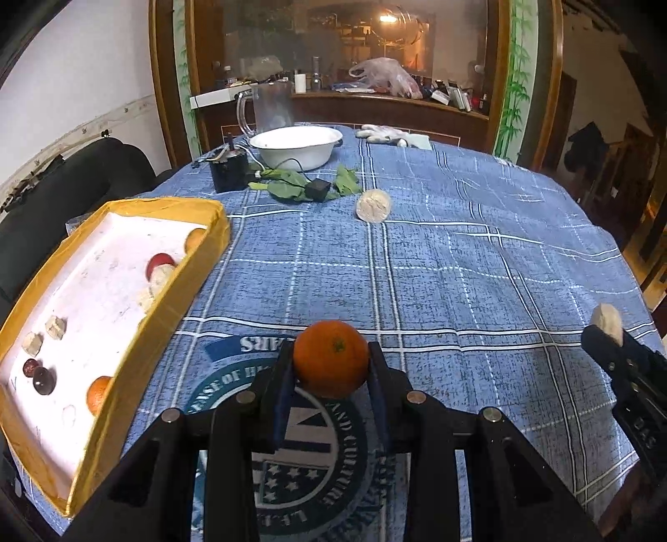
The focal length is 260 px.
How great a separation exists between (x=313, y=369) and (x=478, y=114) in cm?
101.3

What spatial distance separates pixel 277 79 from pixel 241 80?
0.20 m

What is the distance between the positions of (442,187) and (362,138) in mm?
262

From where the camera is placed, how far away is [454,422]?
6.4 cm

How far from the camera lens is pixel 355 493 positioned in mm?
106

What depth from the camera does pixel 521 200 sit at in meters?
0.35

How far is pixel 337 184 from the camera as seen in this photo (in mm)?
323

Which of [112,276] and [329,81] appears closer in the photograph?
[112,276]

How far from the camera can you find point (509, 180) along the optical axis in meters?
0.41

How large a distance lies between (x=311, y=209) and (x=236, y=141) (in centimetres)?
37.9

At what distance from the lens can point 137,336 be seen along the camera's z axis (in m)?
0.13

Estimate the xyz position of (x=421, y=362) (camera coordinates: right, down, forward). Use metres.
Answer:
(0.063, 0.056, 0.167)

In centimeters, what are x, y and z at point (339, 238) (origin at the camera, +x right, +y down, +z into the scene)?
(0.9, -4.4, 25.7)

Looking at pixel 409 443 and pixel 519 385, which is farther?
pixel 519 385

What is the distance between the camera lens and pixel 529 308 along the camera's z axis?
19.5 centimetres

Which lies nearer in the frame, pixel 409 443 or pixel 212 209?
pixel 409 443

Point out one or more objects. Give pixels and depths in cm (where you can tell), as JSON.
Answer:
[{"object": "dark sofa", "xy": [62, 183]}, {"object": "yellow tray", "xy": [208, 249], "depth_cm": 21.2}, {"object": "black box", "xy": [227, 171], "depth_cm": 31.2}, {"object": "clear jug", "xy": [269, 106]}, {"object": "red fruit", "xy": [158, 260], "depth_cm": 19.6}, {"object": "round emblem", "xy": [291, 437], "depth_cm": 13.2}]

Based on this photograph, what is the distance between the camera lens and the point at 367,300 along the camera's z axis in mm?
205
